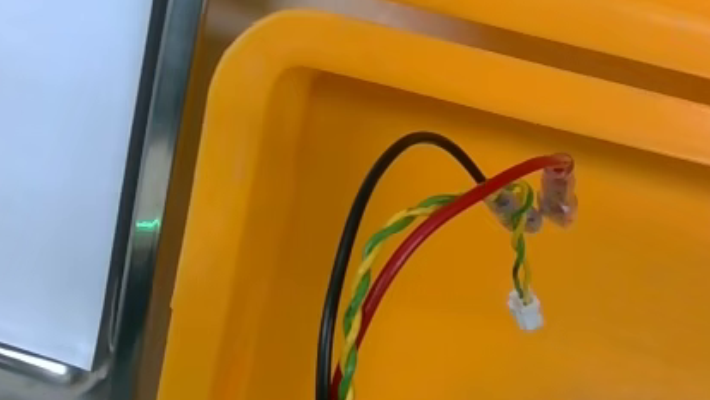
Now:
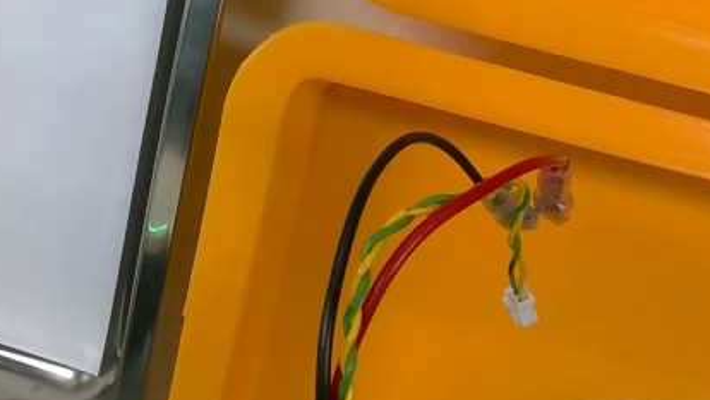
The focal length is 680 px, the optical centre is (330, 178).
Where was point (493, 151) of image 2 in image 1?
[484, 140]
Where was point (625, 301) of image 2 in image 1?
[619, 289]
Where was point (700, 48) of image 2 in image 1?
[689, 30]
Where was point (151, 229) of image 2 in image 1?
[140, 223]
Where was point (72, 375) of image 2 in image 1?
[66, 370]
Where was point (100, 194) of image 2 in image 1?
[89, 189]
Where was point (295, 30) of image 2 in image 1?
[279, 17]
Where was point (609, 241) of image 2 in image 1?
[603, 229]
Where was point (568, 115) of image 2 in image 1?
[556, 100]
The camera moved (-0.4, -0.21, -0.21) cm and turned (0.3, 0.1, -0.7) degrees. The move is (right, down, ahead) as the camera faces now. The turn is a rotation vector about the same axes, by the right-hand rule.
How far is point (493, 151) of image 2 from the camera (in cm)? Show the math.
In image 1: (484, 140)
Lens distortion: small
With the camera's turn undone = (484, 140) rotated by (-0.3, -0.1, 0.7) degrees = (483, 145)
Disparity in x = 483 - 493 = -10 px
Pixels from centre = 483 - 330 = 153 px
Depth = (focal length * move right - pixels from centre * move ahead) / disparity = (680 * (-0.4) - 153 * (-0.21)) / (-10) = (-272 - (-32.13)) / (-10) = -239.87 / (-10) = 24.0 cm
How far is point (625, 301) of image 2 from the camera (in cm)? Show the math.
In image 1: (619, 289)
Lens distortion: small
With the camera's turn undone = (619, 289) rotated by (-0.3, -0.1, 0.7) degrees = (616, 296)
Disparity in x = 616 - 625 = -9 px, too small to triangulate
Estimated depth: about 25.2 cm
